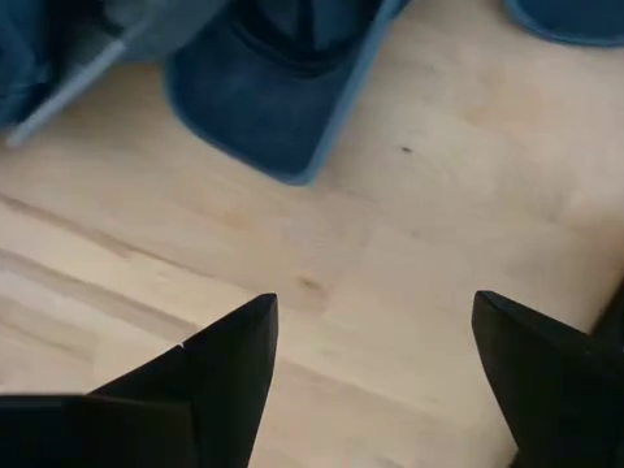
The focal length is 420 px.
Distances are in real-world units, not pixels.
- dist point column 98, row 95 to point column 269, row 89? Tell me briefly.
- Looks like 13.8 cm.
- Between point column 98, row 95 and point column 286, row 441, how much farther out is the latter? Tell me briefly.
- by 5.6 cm
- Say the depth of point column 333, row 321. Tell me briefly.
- Close to 35.0 cm.
